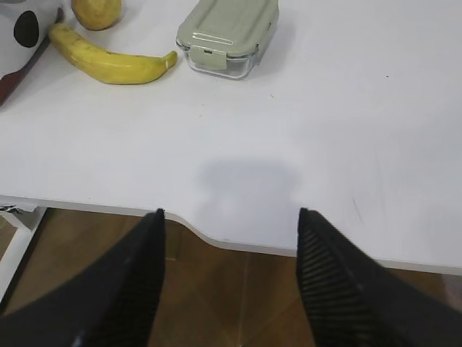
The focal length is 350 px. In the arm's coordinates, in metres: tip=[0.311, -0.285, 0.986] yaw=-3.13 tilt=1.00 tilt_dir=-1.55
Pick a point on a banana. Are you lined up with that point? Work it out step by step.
Banana: at (109, 62)
Going straight down, the gripper lands at: (228, 326)
Error right in the picture ≈ -0.142 m
Error up in the picture ≈ 0.296 m
Picture right, in the arm's axes = (cos(yaw), sin(yaw)) = (cos(-3.13), sin(-3.13)) = (-1.000, -0.012)
Picture up, in the arm's axes = (-sin(yaw), cos(yaw)) = (0.012, -1.000)
Move = error right · picture right + error up · picture up = -0.142 · (-1.000, -0.012) + 0.296 · (0.012, -1.000) = (0.146, -0.294) m
Goal = tip + move = (0.311, -0.285) + (0.146, -0.294) = (0.457, -0.579) m
Distance to move = √(0.146² + (-0.294)²) = 0.328 m
Lined up (within 0.02 m)? 0.328 ≥ 0.02, so no
